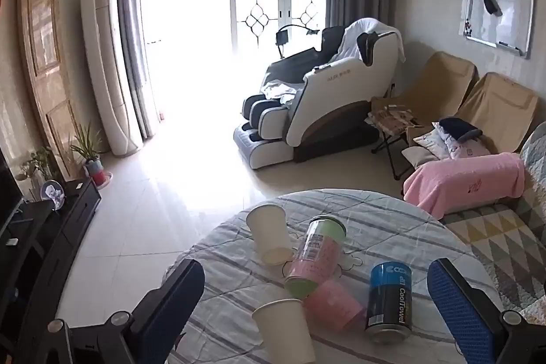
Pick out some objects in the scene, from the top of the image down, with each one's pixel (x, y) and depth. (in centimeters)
- brown folding chair: [441, 86]; 174.5 cm
- brown folding chair: [504, 109]; 120.8 cm
- white massage chair: [326, 111]; 181.5 cm
- potted plant: [85, 146]; 158.5 cm
- pink towel: [440, 188]; 90.7 cm
- white paper cup: [266, 223]; 43.8 cm
- pink and green can: [316, 261]; 37.2 cm
- pink cup: [330, 304]; 32.6 cm
- blue and black can: [389, 320]; 29.8 cm

